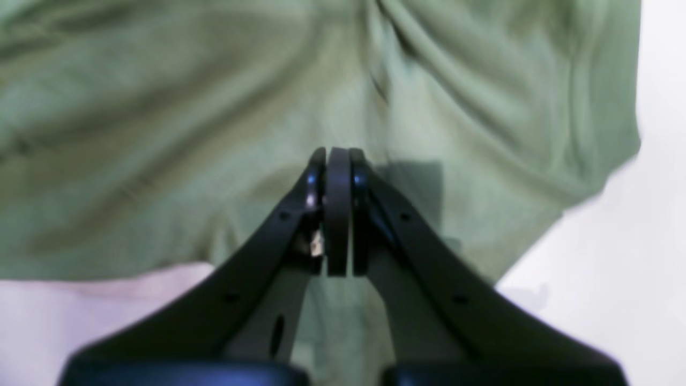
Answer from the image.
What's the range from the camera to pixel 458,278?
2.4 inches
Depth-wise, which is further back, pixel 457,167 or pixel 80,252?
pixel 80,252
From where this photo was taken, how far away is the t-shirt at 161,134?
6.0 inches
